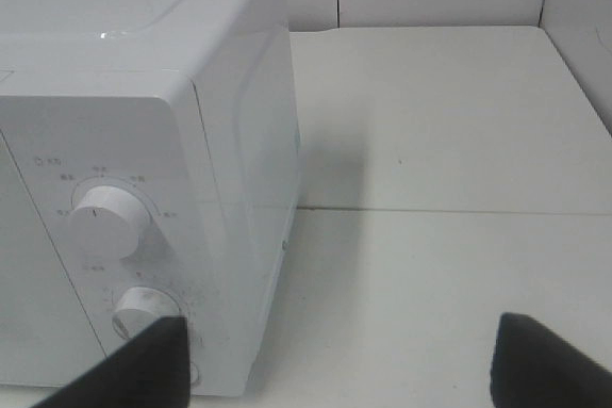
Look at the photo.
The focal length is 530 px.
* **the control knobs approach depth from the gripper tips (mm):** 158
